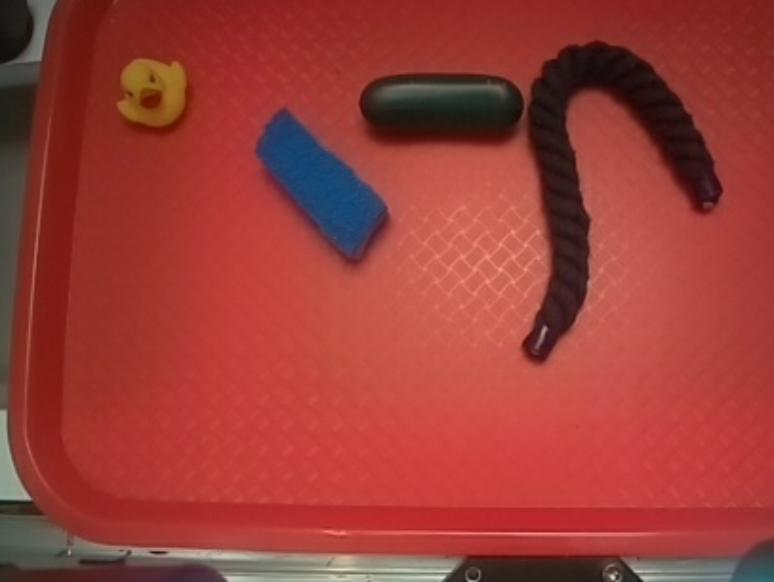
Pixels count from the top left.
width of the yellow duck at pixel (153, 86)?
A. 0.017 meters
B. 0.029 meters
B. 0.029 meters
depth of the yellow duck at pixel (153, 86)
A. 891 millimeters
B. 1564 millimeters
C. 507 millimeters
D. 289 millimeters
D. 289 millimeters
